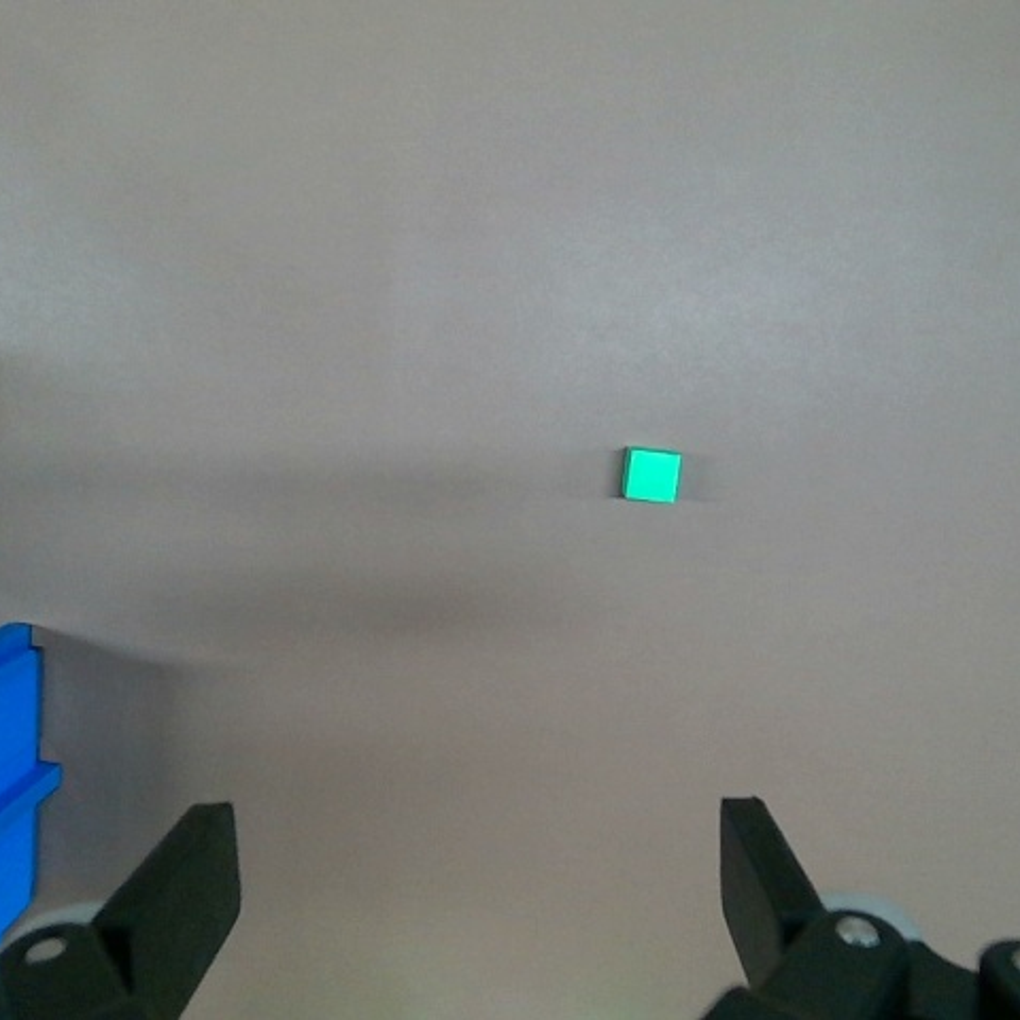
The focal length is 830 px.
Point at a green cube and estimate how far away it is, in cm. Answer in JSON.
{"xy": [649, 468], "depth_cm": 58.6}
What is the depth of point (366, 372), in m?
0.61
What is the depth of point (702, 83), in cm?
57.1
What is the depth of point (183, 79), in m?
0.58
